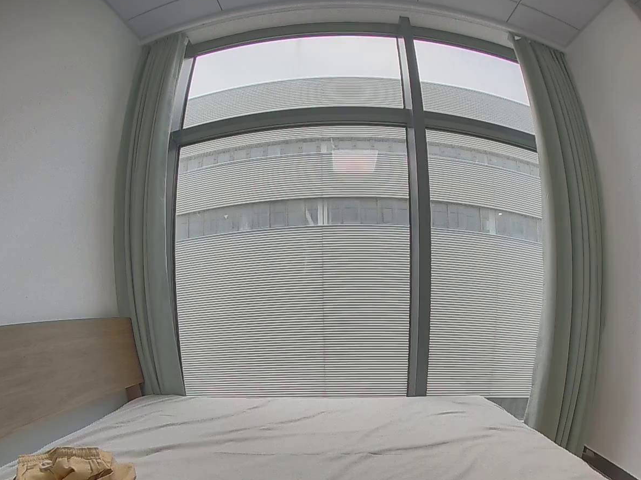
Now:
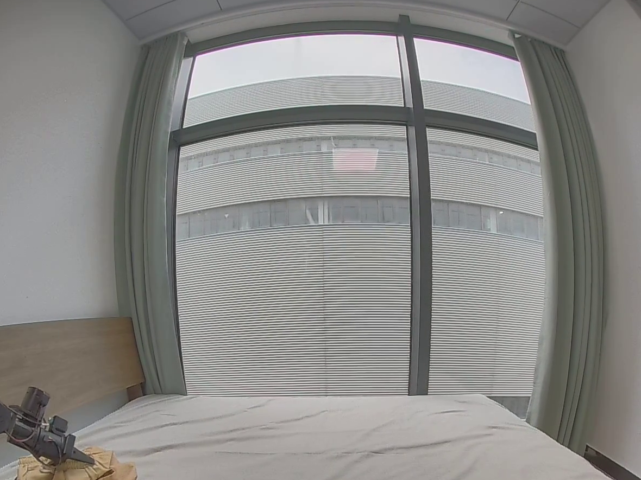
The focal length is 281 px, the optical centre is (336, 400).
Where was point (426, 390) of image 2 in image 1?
[424, 392]
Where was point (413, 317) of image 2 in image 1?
[412, 318]
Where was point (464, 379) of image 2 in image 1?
[463, 380]
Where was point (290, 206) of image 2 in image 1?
[290, 207]
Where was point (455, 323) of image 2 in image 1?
[453, 325]
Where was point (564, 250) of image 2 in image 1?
[563, 252]
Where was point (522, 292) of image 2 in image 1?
[521, 293]
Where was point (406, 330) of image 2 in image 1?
[404, 332]
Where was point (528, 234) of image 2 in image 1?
[526, 236]
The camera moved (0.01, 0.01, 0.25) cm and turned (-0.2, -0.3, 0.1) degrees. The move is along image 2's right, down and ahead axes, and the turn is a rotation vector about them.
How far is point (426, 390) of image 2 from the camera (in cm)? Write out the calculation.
Same point in image 1: (424, 392)
Lens distortion: small
Without the rotation = (424, 392) rotated by (0.2, 0.3, -0.1) degrees = (426, 391)
Parallax in y = 391 − 390 = 1 px, too small to triangulate
Depth by eye ≈ 148.9 cm
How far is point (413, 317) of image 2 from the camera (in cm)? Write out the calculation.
Same point in image 1: (412, 318)
Lens distortion: small
Without the rotation = (412, 318) rotated by (0.2, 0.3, -0.1) degrees = (414, 317)
Parallax in x = 414 − 413 = 1 px, too small to triangulate
Depth by eye ≈ 147.2 cm
